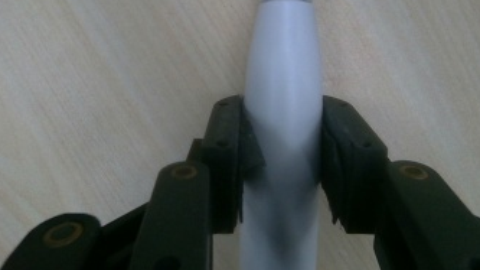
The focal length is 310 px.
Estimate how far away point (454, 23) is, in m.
0.109
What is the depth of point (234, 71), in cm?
11.1
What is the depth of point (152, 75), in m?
0.111
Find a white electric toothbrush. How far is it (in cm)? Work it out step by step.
Pixel: (281, 71)
Edge pixels: (245, 98), (322, 100)
Size in the image = sqrt((322 - 245)^2 + (100 - 98)^2) = 77 px
True size ≈ 2.1 cm
Depth = focal length * true size / size in the image = 310 * 2.1 / 77 = 8.5 cm
